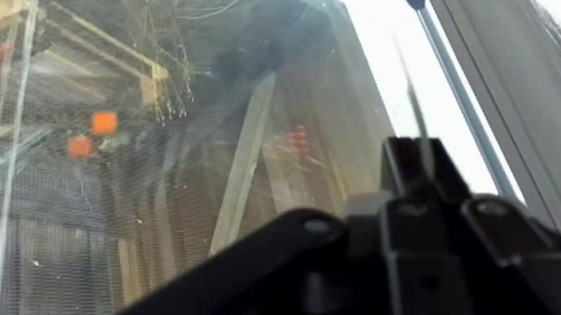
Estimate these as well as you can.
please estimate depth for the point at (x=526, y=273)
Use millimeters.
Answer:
The point at (x=526, y=273) sits about 100 millimeters away.
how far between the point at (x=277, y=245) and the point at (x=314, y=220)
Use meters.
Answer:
Somewhere around 0.010 meters.
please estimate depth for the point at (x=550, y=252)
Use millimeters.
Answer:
Close to 109 millimeters.
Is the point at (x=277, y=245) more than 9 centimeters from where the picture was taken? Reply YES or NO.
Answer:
YES
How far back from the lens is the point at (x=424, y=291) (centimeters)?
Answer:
Roughly 9.6 centimeters.
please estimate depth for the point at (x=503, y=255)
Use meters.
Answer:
Roughly 0.109 meters.
